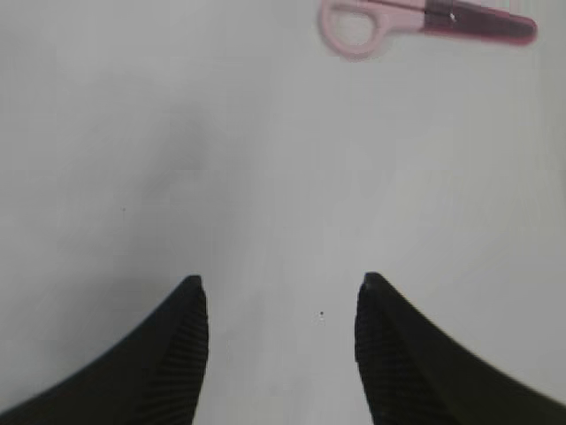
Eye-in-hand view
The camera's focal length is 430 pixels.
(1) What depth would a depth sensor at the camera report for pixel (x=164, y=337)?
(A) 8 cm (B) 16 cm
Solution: (A)
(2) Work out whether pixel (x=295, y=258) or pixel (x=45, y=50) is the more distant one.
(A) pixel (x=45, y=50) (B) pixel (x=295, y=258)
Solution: (B)
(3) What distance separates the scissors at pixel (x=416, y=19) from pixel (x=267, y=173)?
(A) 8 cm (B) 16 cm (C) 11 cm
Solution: (C)
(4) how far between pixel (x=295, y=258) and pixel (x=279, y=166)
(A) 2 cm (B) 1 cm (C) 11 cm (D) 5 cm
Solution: (D)
